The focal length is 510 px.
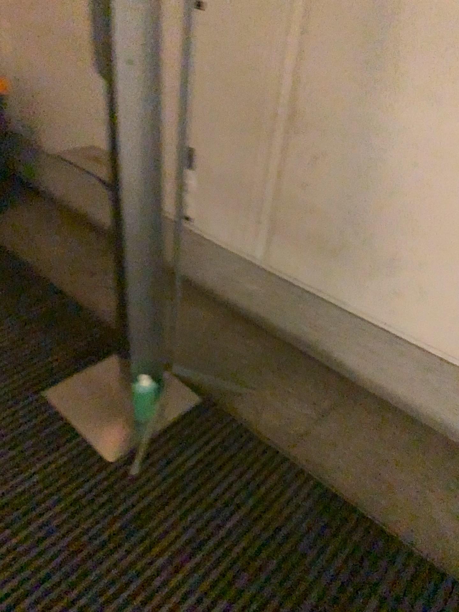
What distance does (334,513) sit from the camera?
1494 mm

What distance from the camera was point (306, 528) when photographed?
145 centimetres

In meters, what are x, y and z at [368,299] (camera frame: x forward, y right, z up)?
(1.79, 0.49, 0.00)

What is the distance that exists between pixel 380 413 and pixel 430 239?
661 mm

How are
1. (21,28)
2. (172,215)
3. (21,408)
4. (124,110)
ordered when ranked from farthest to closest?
(21,28), (172,215), (21,408), (124,110)

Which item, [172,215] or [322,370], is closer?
[322,370]

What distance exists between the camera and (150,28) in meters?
1.11

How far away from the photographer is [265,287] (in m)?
2.08

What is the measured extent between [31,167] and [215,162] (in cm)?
140

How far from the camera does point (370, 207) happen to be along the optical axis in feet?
5.39

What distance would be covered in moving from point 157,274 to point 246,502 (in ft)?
3.22

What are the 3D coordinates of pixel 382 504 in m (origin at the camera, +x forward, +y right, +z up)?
(1.53, 0.46, -0.61)

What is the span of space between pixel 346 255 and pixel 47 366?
1139 mm

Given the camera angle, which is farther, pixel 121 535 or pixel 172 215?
pixel 172 215

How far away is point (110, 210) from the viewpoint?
4.36 feet

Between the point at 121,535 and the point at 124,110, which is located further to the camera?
the point at 121,535

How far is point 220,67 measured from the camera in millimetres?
1783

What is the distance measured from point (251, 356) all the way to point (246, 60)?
107 centimetres

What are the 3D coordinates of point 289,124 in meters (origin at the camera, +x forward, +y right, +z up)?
(1.70, 0.20, 0.58)

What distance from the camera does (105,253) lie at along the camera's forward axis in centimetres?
242

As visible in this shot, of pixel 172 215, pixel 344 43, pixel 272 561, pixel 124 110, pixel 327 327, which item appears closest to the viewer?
pixel 124 110

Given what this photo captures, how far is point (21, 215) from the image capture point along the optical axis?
274 centimetres

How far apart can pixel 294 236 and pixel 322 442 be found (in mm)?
732
